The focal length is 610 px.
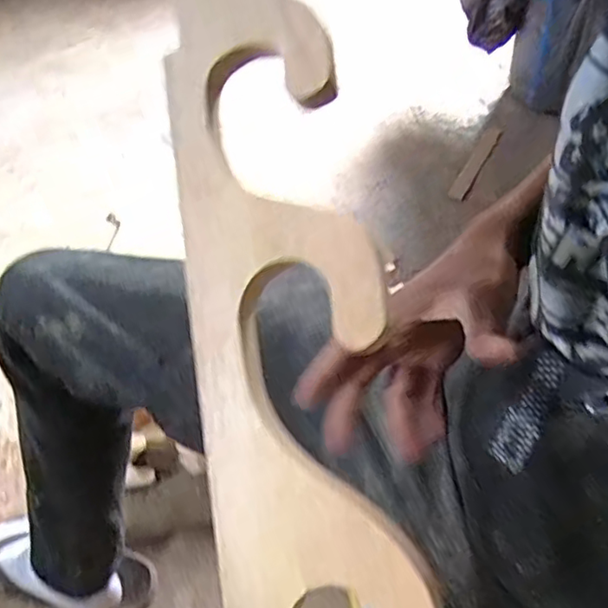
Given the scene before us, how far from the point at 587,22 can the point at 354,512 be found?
1.433m

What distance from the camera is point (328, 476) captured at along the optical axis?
21.9cm

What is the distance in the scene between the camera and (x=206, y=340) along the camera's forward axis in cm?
24.4

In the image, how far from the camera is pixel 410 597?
20.1 cm

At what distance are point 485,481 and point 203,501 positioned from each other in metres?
0.578

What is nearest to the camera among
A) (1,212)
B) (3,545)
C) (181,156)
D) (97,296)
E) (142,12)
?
(181,156)

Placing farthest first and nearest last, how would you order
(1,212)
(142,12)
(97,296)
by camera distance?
(142,12)
(1,212)
(97,296)

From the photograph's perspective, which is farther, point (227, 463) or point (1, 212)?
point (1, 212)

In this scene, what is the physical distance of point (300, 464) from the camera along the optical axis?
0.727 feet

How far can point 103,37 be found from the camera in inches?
73.00

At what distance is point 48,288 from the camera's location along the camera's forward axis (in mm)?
484

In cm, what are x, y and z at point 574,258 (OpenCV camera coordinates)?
(12.7, -2.1, 28.4)

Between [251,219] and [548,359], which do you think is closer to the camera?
[251,219]

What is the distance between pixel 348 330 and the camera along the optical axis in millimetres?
220

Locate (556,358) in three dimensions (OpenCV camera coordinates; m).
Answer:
(0.130, 0.028, 0.314)

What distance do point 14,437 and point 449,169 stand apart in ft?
3.247

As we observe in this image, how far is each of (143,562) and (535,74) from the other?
127.0cm

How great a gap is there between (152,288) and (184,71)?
234 mm

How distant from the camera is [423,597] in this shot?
0.653ft

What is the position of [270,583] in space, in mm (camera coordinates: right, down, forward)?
(-12, 99, 216)

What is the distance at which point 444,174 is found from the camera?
1311 mm

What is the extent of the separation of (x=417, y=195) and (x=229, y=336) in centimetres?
110.3

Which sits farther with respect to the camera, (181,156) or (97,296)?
(97,296)
